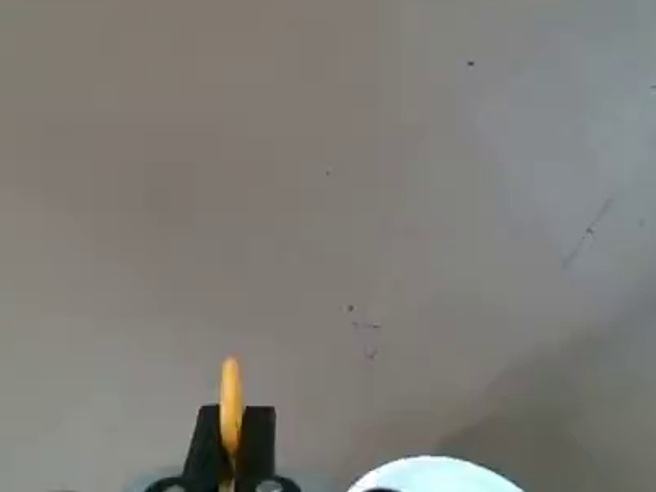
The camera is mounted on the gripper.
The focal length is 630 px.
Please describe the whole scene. A black gripper at the bottom of the view has a slim orange-yellow object between its jaws, with part of a white rounded object nearby. Behind them is a mostly bare, grey-brown surface with a few dark specks and scuffs. A soft shadow falls across the lower right.
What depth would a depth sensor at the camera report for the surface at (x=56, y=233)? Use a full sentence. The surface at (x=56, y=233) has a depth from the camera of 43.7 cm.
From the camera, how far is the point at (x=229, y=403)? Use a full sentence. Relative to the camera, the point at (x=229, y=403) sits at a depth of 14.5 cm.
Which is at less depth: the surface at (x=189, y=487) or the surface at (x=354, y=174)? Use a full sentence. Between the surface at (x=189, y=487) and the surface at (x=354, y=174), the one that comes first in depth is the surface at (x=189, y=487).
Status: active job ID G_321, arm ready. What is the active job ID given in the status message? G_321
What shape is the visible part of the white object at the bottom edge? Its visible edge is a smooth, rounded curve.
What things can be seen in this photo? Black gripper jaws, a thin orange-yellow object, a white rounded object, a marked plain surface
